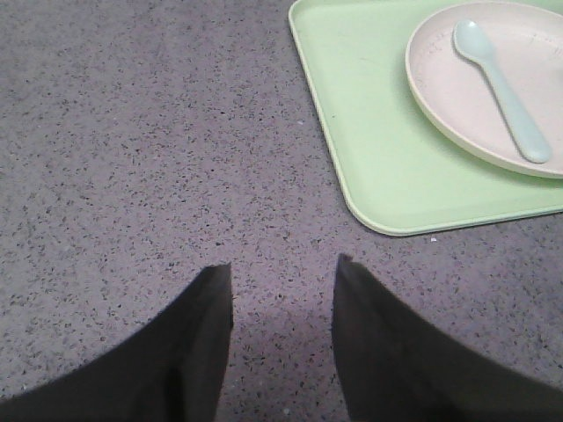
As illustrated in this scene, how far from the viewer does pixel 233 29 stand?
0.406 metres

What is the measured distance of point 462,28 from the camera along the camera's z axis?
0.393m

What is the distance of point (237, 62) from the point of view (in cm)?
38.0

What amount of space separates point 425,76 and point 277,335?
250 millimetres

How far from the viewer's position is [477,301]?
268 mm

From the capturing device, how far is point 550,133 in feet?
1.119

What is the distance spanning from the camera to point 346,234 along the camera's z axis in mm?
290

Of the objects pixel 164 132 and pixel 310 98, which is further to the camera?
pixel 310 98

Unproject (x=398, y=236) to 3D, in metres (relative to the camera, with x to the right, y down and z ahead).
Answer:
(0.079, 0.031, 0.291)

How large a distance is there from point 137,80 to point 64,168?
99 millimetres

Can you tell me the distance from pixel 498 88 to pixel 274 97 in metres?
0.185

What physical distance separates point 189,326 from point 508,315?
0.243 m

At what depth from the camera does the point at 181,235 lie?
0.935ft

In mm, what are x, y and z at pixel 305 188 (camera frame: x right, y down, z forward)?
(17, -2, 309)

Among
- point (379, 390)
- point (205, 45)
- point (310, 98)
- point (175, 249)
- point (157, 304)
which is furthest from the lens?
point (205, 45)

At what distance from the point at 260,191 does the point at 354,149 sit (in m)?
0.081

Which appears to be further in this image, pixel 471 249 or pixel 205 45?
pixel 205 45

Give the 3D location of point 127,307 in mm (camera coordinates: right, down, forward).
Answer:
(-92, 69, 257)

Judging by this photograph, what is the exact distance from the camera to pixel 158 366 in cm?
6.9

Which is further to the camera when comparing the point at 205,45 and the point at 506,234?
the point at 205,45

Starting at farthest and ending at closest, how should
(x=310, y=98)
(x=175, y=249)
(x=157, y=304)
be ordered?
(x=310, y=98)
(x=175, y=249)
(x=157, y=304)

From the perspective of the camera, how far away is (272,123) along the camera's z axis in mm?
343

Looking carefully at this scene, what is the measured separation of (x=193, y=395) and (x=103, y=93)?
323mm
